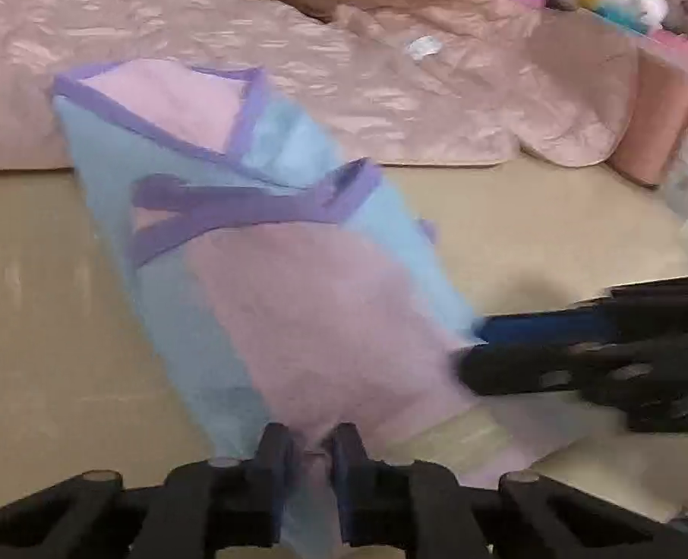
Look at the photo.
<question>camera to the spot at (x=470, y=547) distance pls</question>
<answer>It's 0.070 metres away.</answer>
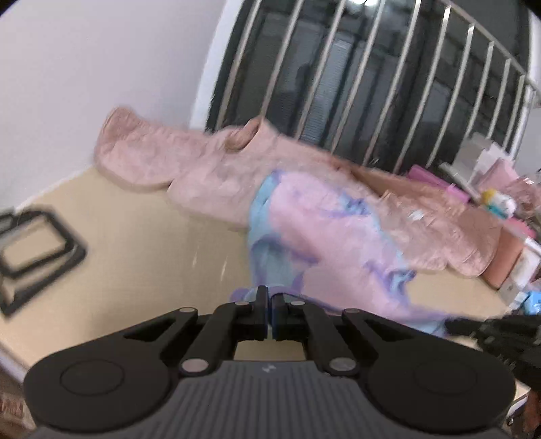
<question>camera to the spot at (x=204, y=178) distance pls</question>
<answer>It's 0.415 metres away.</answer>
